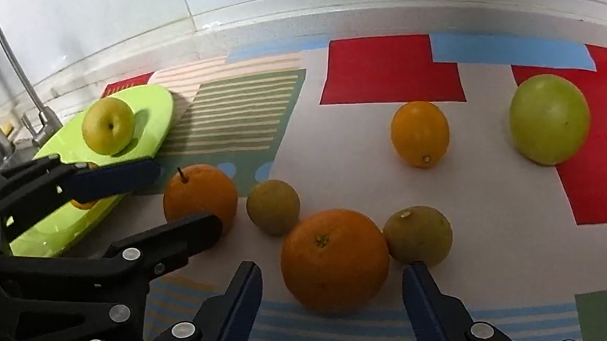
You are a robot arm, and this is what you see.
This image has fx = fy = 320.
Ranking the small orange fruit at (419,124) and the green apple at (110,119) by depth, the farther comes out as the green apple.
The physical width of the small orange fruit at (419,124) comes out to 3.1 centimetres.
